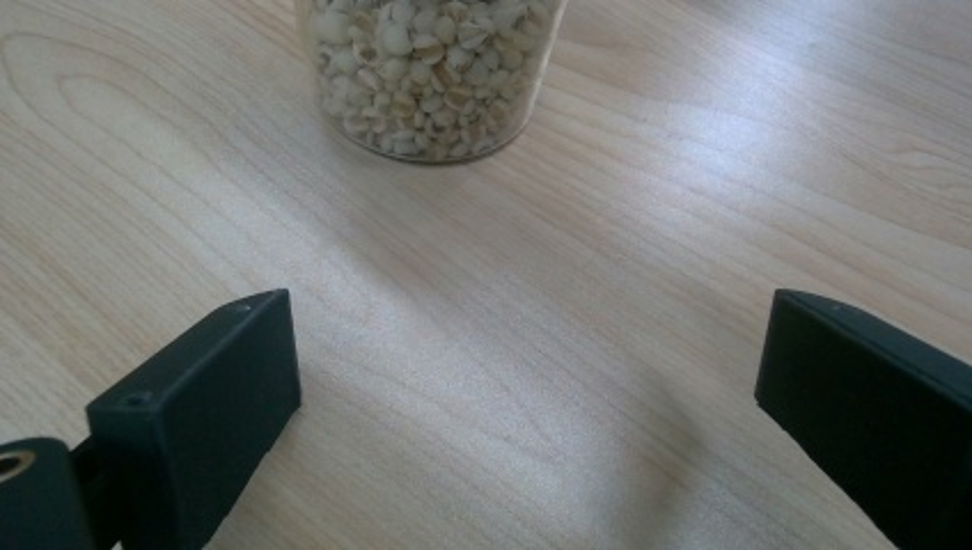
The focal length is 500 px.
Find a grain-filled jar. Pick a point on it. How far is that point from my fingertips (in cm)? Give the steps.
Where the fingertips would meet: pixel (524, 313), depth ≈ 11.2 cm
Grain-filled jar: pixel (429, 65), depth ≈ 10.9 cm
Ahead = object depth - fingertip depth = 10.9 - 11.2 = -0.3 cm
Right of the fingertips ≈ -2.1 cm
Down from the fingertips ≈ -5.5 cm
Distance = √(ahead² + right² + down²) = √((-0.3)² + (-2.1)² + (-5.5)²) = 5.9 cm
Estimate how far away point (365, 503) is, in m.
0.09
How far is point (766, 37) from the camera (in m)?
0.19
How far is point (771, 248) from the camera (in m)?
0.14
